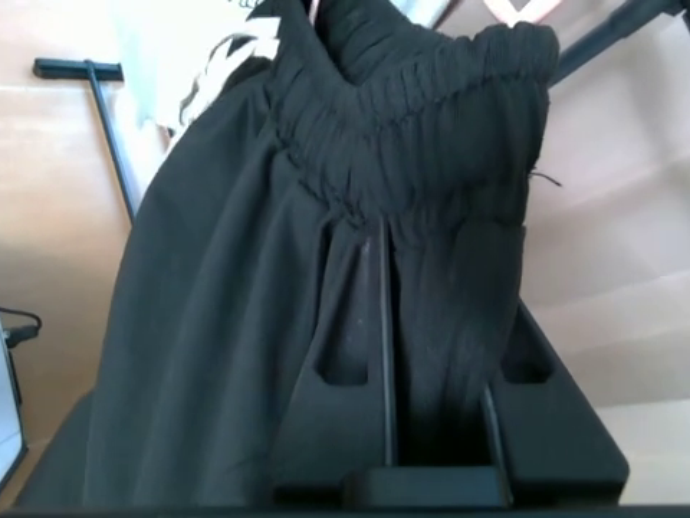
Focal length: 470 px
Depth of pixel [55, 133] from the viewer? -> 1.190 m
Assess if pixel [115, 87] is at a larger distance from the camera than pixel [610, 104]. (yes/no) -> Yes
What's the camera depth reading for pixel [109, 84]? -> 1.289 m
